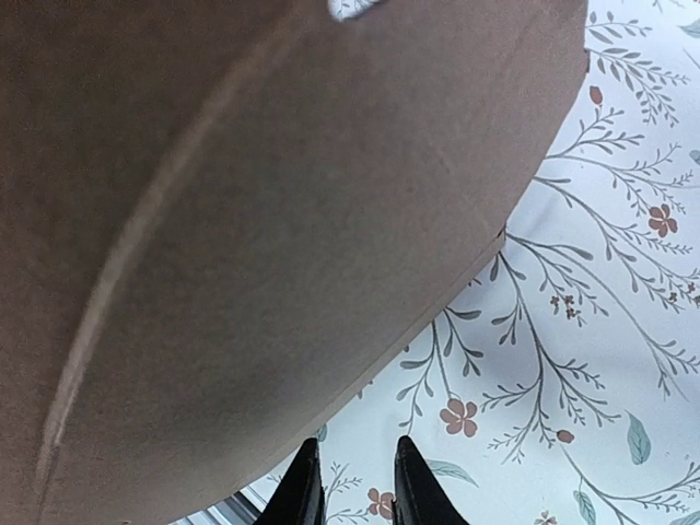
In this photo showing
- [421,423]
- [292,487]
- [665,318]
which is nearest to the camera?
[292,487]

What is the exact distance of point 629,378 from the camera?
0.120m

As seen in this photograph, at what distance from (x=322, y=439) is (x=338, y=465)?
0.054ft

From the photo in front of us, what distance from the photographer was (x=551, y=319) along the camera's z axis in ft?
0.450

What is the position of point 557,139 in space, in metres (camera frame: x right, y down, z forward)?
(0.090, -0.053, 0.140)

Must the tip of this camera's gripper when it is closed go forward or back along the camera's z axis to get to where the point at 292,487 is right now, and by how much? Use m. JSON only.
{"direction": "back", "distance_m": 0.026}

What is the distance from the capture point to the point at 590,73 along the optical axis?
133 millimetres

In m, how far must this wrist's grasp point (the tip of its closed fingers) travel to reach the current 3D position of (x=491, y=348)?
0.080

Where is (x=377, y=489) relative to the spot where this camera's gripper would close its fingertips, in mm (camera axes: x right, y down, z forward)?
(12, 62, 69)

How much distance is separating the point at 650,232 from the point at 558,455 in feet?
0.336

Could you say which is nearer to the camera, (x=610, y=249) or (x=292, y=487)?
(x=292, y=487)

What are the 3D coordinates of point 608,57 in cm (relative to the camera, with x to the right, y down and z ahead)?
(12.1, -9.5, 12.8)

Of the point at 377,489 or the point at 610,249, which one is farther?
the point at 377,489

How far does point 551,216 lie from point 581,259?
2.2cm

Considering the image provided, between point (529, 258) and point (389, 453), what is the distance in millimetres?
110

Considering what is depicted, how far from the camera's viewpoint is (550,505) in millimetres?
127

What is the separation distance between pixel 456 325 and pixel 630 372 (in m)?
0.081

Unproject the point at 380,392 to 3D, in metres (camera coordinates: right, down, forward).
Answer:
(0.013, 0.061, 0.166)

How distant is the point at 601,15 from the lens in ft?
0.423

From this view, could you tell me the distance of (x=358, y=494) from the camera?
166 millimetres

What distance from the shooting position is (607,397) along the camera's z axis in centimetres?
12.3

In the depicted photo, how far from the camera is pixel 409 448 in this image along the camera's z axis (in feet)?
0.268

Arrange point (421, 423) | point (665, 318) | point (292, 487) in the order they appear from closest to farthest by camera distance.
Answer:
point (292, 487) → point (665, 318) → point (421, 423)

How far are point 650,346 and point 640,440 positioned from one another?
1.65 inches

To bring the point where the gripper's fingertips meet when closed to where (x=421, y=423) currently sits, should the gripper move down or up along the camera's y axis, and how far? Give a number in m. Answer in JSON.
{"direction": "down", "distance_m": 0.022}

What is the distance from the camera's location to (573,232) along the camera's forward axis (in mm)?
135

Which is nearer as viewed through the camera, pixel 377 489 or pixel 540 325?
pixel 540 325
